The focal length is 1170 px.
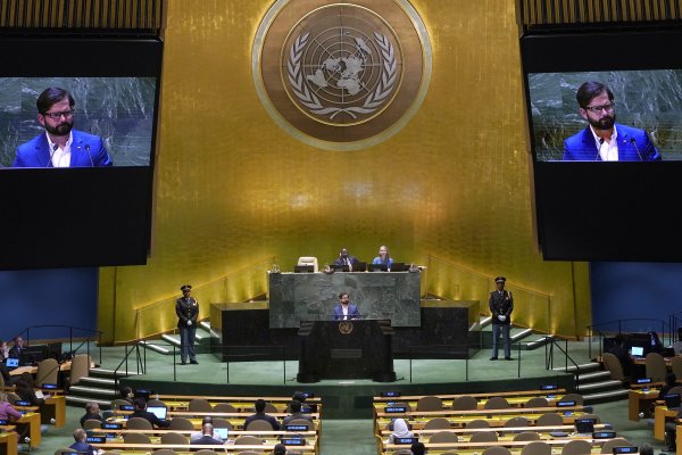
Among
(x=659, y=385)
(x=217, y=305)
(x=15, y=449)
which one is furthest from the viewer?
(x=217, y=305)

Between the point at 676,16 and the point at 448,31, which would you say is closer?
the point at 676,16

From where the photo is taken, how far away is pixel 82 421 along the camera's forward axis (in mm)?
16891

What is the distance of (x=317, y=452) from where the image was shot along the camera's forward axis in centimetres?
1639

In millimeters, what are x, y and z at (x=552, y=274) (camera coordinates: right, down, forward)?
(4684, 1042, 25953)

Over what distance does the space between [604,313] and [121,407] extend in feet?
43.7

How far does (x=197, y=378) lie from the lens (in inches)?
838

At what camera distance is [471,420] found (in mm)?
16734

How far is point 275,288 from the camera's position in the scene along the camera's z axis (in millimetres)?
23422

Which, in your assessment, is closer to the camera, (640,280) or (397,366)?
(397,366)

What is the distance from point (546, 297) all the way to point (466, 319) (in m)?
3.09

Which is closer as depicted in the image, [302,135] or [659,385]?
[659,385]

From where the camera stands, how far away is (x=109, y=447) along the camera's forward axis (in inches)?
589

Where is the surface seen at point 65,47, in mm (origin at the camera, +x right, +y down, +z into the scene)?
(-4554, -2977, 19406)

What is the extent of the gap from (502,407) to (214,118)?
36.3 feet

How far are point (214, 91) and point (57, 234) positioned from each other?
7480mm

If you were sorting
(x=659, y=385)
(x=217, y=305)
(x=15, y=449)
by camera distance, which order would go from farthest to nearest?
(x=217, y=305) → (x=659, y=385) → (x=15, y=449)

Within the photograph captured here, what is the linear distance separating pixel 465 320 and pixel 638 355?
11.2ft

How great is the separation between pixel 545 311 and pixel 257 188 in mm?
6988

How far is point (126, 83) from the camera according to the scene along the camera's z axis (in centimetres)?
1958

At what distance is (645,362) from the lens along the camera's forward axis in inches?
866

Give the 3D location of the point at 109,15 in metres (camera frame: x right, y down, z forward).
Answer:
(-3.92, -3.60, 19.92)

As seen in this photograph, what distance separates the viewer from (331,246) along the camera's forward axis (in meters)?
26.8
